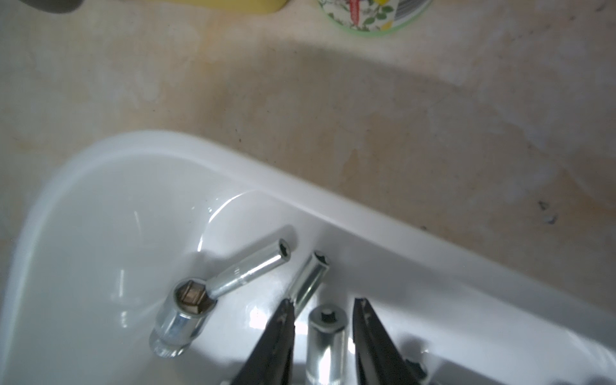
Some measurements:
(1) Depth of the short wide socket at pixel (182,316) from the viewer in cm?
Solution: 10.3 cm
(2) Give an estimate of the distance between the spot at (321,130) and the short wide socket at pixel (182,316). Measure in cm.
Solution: 10.9 cm
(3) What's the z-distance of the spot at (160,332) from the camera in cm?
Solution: 10.4 cm
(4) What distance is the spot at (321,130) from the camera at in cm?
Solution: 11.0 cm
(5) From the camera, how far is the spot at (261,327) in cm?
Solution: 11.9 cm
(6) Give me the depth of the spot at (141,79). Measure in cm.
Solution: 12.5 cm
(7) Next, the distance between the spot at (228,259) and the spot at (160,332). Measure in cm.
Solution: 4.2 cm
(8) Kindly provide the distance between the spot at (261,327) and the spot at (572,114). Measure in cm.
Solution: 17.6 cm
